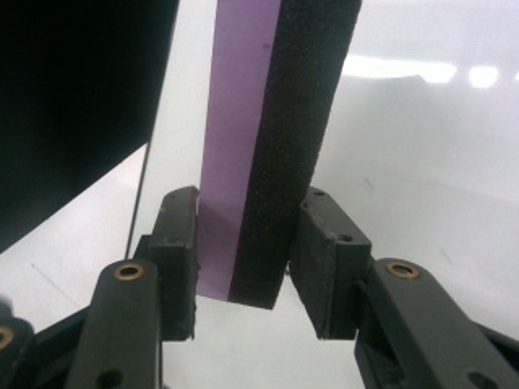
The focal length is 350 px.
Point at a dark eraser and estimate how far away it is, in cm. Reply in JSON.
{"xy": [317, 23], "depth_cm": 7.4}
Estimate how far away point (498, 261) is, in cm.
13.6
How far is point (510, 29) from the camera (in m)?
0.14
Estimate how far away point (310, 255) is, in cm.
8.6
